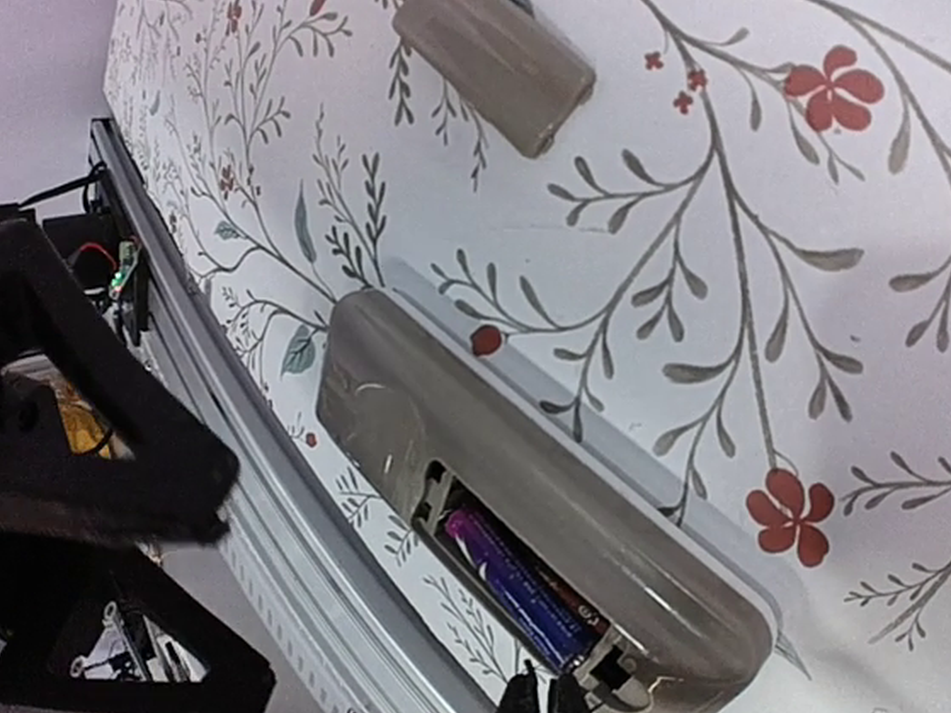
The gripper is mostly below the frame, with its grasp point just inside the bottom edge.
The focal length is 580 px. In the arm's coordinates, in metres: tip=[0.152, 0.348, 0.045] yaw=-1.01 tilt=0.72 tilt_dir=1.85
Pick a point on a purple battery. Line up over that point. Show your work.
Purple battery: pixel (552, 627)
Going straight down, the gripper lands at: (591, 652)
Gap right in the image ~ -0.009 m
Gap up in the image ~ 0.003 m
Image right, in the arm's axes = (cos(yaw), sin(yaw)) = (cos(-1.01), sin(-1.01)) = (0.532, -0.847)
Image up, in the arm's axes = (-sin(yaw), cos(yaw)) = (0.847, 0.532)
Move = gap right * image right + gap up * image up = -0.009 * (0.532, -0.847) + 0.003 * (0.847, 0.532) = (-0.002, 0.009) m
Goal = tip + move = (0.152, 0.348) + (-0.002, 0.009) = (0.150, 0.357) m
Distance to move = sqrt((-0.002)**2 + 0.009**2) = 0.009 m
Already lined up (within 0.02 m)? 0.009 < 0.02, so yes
